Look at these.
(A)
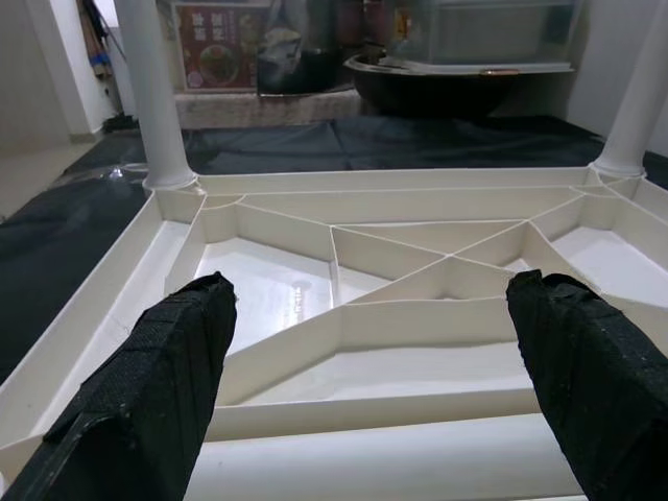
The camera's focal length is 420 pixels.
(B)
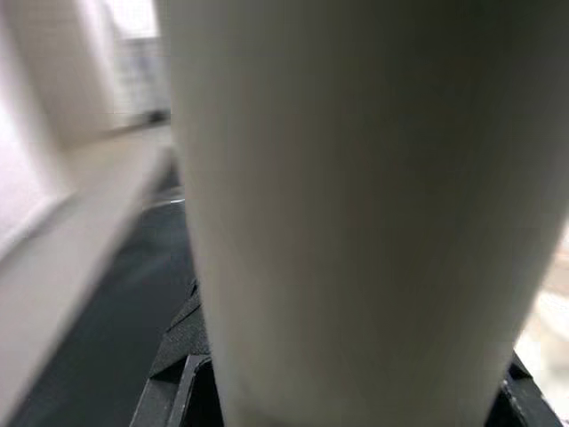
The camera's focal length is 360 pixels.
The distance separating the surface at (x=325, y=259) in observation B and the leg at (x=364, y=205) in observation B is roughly 9 mm.
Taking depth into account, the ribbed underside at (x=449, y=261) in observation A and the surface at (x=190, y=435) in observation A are 221 mm apart.
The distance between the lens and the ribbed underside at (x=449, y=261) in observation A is 273 mm.
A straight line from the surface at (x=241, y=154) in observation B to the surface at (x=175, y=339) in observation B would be 45 mm long.
